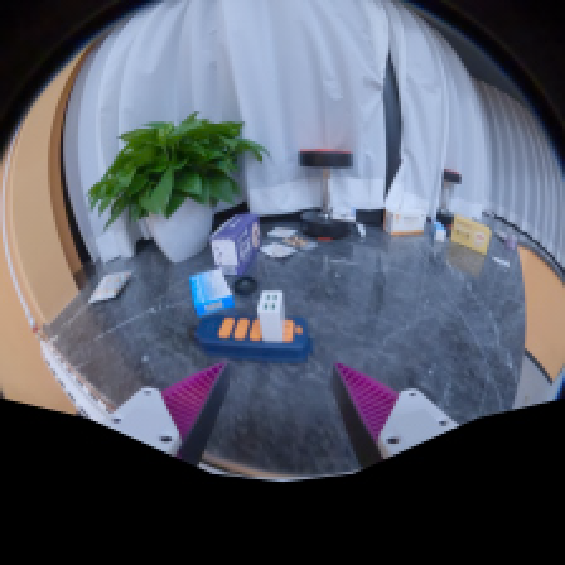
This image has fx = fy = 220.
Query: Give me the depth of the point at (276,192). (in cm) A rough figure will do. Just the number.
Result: 69
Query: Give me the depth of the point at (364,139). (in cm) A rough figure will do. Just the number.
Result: 55
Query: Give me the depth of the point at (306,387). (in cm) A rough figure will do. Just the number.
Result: 26
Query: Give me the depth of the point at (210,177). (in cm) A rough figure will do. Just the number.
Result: 47
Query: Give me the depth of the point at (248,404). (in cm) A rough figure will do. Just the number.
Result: 24
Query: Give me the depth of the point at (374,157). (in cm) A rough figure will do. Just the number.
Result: 60
